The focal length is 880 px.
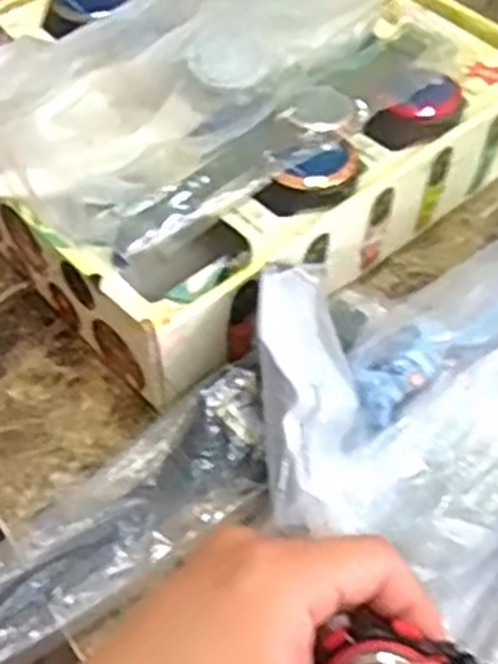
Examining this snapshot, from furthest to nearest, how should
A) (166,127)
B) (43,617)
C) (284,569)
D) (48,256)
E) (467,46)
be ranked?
(467,46), (166,127), (48,256), (43,617), (284,569)

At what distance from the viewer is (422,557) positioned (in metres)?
0.321

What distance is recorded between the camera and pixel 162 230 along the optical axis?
393 millimetres

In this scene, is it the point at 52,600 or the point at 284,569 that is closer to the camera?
the point at 284,569

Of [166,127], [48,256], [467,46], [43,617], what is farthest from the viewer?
[467,46]

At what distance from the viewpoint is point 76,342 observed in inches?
17.01

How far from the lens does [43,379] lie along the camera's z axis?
420mm

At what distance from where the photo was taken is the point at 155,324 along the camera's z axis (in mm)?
357

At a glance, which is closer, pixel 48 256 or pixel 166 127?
pixel 48 256

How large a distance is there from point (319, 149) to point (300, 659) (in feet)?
0.799

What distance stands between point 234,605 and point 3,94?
26.7 cm

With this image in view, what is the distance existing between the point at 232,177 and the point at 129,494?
0.501 ft

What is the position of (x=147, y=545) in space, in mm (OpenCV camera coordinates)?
(-41, 87, 358)

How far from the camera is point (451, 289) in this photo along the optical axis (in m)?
0.419

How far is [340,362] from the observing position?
378mm

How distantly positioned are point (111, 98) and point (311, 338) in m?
0.167

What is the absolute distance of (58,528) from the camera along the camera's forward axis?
1.199 ft

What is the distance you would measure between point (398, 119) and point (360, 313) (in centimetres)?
10.3

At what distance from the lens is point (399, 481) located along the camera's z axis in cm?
30.9

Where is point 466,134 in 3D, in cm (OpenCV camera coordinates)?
(11.1, -10.0, 44.4)

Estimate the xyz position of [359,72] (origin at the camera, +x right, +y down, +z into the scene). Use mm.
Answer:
(59, -137, 466)

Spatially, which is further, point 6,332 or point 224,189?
point 6,332

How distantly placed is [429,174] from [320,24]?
0.305ft
